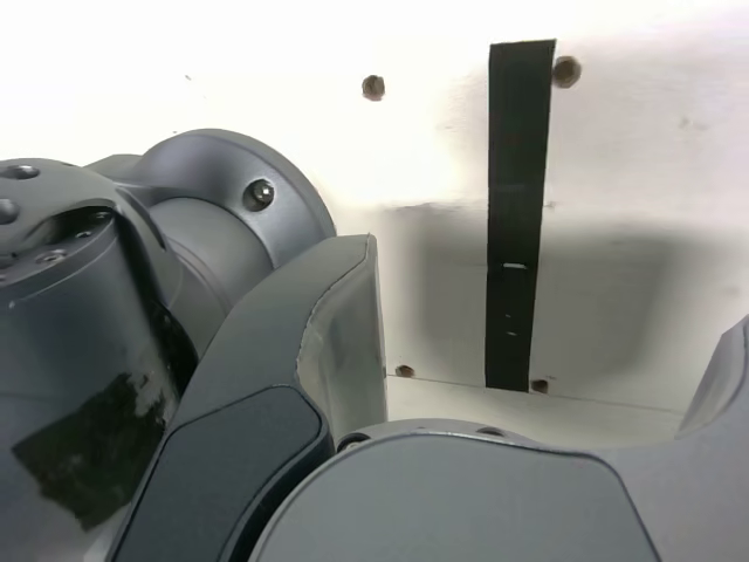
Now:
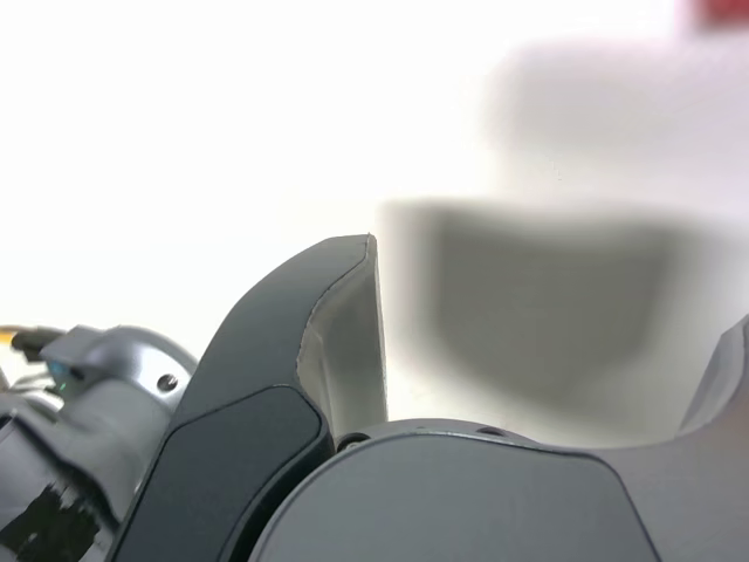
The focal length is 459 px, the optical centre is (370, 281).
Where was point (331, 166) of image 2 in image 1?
out of view
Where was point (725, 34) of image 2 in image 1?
out of view
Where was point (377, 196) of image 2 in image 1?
out of view
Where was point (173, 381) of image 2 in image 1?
[267, 192]
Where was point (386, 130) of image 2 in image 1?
out of view
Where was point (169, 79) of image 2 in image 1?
out of view
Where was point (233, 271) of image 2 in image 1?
out of view
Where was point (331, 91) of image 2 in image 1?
out of view
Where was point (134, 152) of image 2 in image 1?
out of view
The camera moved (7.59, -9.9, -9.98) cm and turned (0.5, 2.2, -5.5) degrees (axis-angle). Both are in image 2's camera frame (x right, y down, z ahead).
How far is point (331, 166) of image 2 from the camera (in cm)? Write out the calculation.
In image 1: out of view, so can't triangulate
Depth by eye ≈ 19.6 cm
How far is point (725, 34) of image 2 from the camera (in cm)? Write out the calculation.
In image 1: out of view, so can't triangulate
Depth by eye ≈ 13.7 cm
